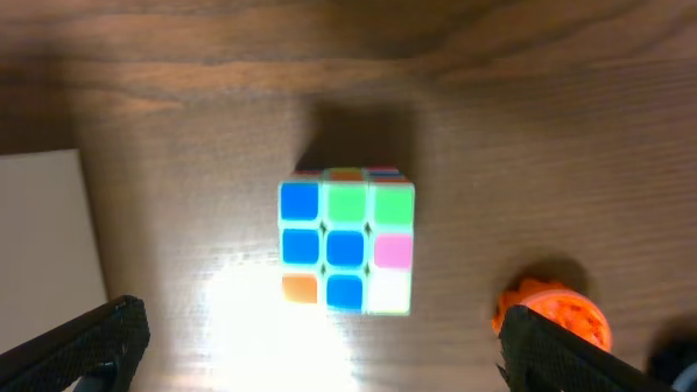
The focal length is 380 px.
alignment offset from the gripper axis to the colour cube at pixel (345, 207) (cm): 1.0 right and 0.2 up
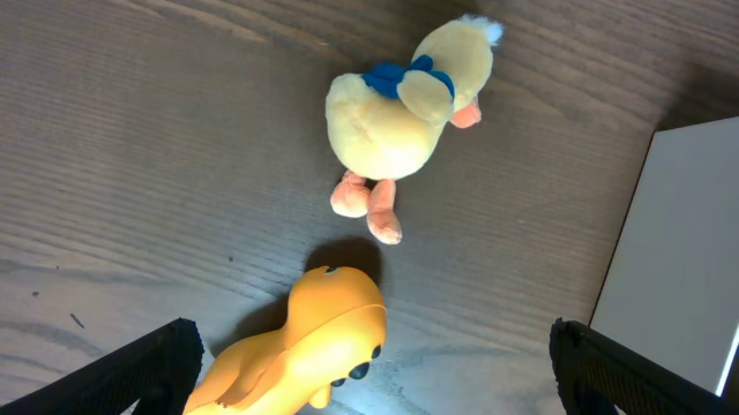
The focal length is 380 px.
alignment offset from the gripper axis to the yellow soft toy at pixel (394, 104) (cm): 1.2 right and 3.3 up
